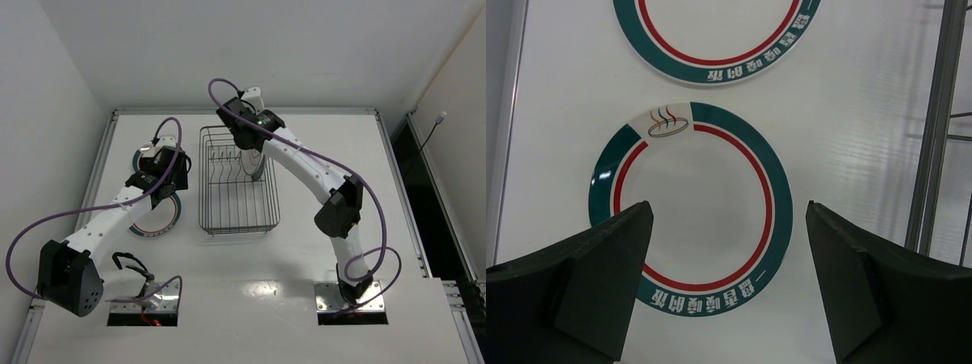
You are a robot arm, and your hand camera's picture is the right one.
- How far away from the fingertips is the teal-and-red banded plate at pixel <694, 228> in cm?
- The teal-and-red banded plate at pixel <694, 228> lies roughly 17.0 cm from the fingertips.
